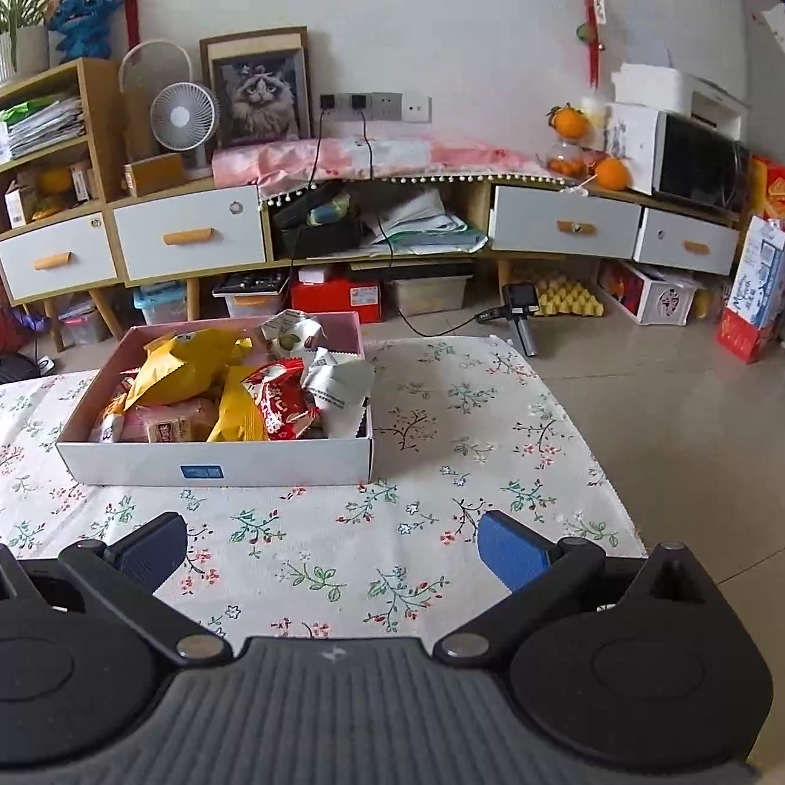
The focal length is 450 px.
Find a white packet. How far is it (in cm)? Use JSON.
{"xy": [340, 380], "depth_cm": 32.2}
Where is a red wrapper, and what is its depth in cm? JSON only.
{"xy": [273, 385], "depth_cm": 31.7}
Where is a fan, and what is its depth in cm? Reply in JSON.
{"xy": [186, 107], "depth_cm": 86.6}
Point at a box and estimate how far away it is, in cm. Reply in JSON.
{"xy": [653, 295], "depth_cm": 107.0}
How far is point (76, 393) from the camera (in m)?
0.45
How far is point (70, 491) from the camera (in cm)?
33.3
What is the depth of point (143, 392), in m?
0.32
